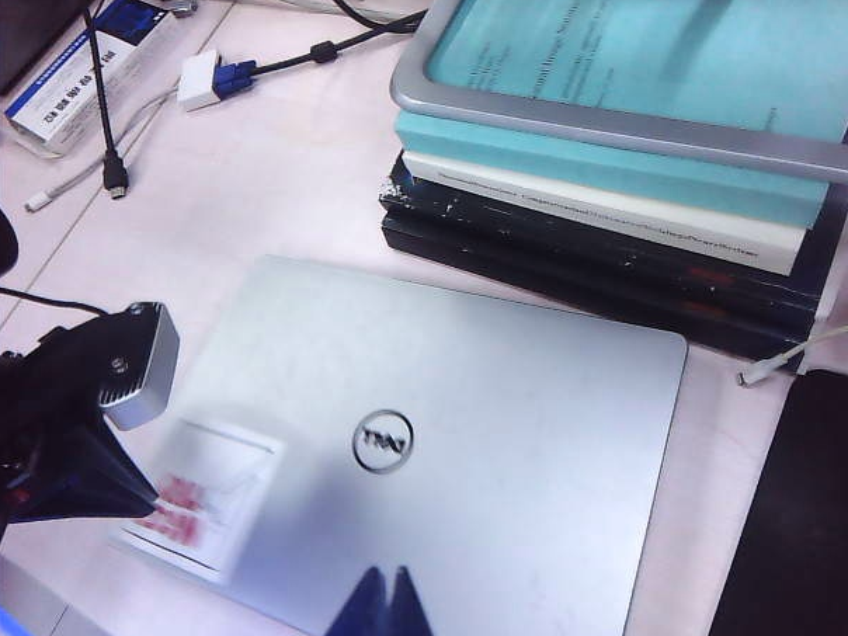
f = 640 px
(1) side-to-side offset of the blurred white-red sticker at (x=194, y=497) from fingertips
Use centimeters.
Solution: Left by 16.9 cm
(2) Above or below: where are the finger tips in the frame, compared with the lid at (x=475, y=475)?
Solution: Below
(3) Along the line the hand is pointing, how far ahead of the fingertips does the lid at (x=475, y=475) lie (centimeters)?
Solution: Around 22.1 cm
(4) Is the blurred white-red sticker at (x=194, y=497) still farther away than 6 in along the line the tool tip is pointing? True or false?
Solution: True
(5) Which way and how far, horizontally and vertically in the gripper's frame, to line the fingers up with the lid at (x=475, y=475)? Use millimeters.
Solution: Right by 18 mm; down by 194 mm
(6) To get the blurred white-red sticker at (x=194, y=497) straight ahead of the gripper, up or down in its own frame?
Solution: Down
